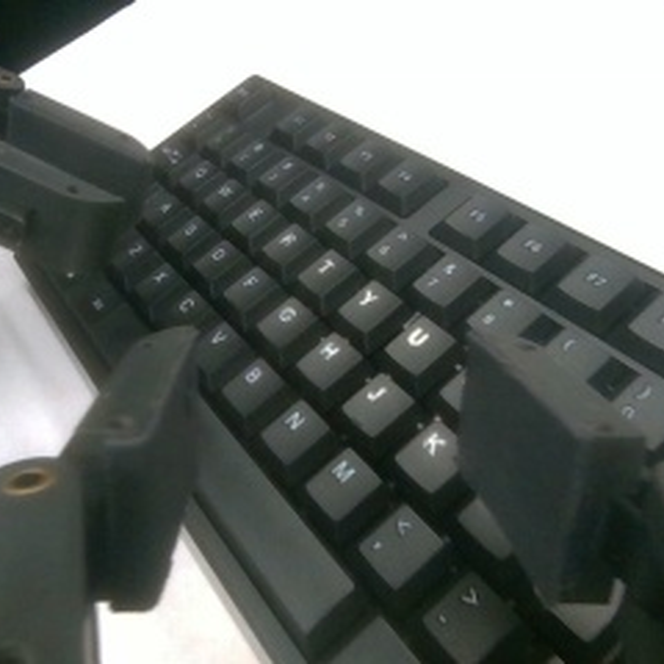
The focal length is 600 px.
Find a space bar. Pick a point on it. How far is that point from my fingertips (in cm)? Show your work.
Where the fingertips would meet: at (323, 367), depth ~ 11.2 cm
Space bar: at (302, 582), depth ~ 12.8 cm
Forward = object depth - fingertip depth = 12.8 - 11.2 = 1.6 cm
Right of the fingertips ~ -0.3 cm
Down from the fingertips ~ 4.7 cm
Distance = sqrt(forward**2 + right**2 + down**2) = sqrt(1.6**2 + (-0.3)**2 + 4.7**2) = 5.0 cm
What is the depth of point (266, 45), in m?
0.309
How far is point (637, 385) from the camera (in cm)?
12.9
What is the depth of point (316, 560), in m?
0.130
